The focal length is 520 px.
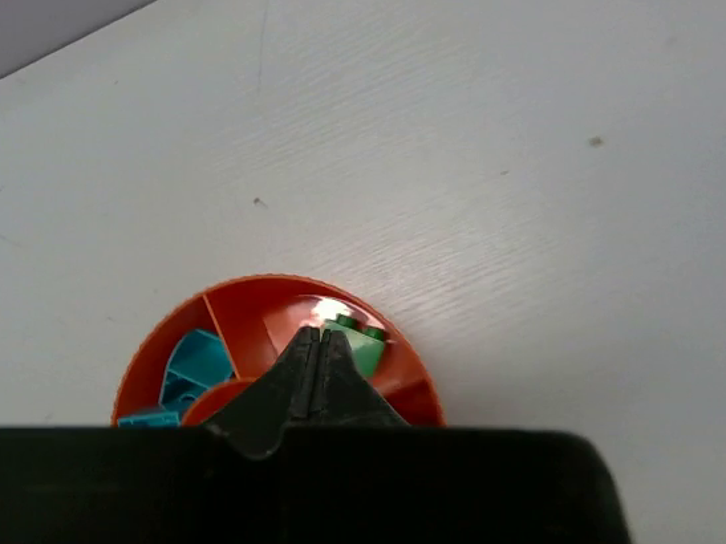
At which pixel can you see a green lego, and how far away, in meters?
[361, 339], 0.226 meters

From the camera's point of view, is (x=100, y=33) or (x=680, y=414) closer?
(x=680, y=414)

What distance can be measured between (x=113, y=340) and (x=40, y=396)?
65 millimetres

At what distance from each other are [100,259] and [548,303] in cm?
28.6

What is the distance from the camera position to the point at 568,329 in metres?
0.30

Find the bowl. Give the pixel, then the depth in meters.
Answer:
[240,319], 0.234 meters

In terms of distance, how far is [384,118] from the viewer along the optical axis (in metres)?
0.33

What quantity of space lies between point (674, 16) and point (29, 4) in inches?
15.86

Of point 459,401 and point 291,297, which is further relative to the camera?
point 459,401

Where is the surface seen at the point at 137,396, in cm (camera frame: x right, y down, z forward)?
(-10.4, 5.7, 23.4)

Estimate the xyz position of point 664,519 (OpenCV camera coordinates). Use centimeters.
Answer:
(15.9, 13.1, 27.7)

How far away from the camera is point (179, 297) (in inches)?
13.00

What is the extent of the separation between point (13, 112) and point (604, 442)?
0.45 m

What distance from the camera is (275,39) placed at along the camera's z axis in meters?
0.34

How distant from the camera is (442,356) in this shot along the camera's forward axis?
0.995ft

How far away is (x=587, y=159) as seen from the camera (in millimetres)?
306

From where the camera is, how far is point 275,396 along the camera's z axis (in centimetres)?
9.2

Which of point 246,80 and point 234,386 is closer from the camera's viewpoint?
point 234,386

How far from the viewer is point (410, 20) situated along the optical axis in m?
0.33
